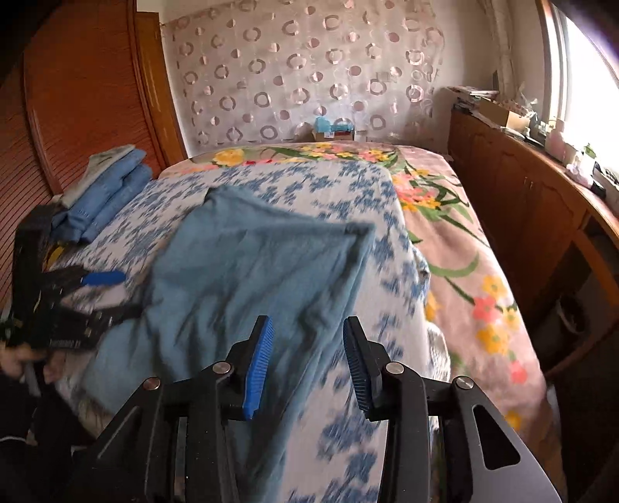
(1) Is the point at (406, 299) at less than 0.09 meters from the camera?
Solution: no
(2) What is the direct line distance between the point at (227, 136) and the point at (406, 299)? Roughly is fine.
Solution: approx. 2.3 meters
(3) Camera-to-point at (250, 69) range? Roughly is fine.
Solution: approx. 1.5 meters
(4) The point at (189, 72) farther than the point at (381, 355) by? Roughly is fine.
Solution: approx. 1.4 meters
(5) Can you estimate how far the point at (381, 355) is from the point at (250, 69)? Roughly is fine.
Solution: approx. 2.3 meters
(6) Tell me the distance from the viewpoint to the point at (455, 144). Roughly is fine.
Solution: approx. 1.5 meters
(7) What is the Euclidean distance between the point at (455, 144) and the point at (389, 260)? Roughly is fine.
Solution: approx. 2.0 meters
